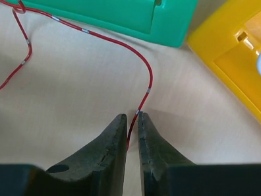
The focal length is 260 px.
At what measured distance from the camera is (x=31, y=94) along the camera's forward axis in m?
0.168

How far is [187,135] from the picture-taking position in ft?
0.504

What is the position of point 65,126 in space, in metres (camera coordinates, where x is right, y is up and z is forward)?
(-0.041, -0.018, 0.168)

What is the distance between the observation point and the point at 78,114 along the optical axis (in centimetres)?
16.5

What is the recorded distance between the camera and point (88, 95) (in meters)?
0.160

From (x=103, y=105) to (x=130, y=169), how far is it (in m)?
0.044

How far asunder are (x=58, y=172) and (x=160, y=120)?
9.1 centimetres

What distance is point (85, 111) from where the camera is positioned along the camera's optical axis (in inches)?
6.43

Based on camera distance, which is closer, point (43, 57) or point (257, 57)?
point (257, 57)

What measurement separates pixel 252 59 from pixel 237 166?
80mm

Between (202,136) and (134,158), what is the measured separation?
4.4 cm

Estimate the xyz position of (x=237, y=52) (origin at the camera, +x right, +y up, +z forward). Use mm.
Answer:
(45, 19, 105)

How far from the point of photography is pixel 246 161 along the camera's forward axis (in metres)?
0.150

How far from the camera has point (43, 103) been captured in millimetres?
168

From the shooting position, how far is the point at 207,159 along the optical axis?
155mm

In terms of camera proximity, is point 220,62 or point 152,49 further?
point 152,49
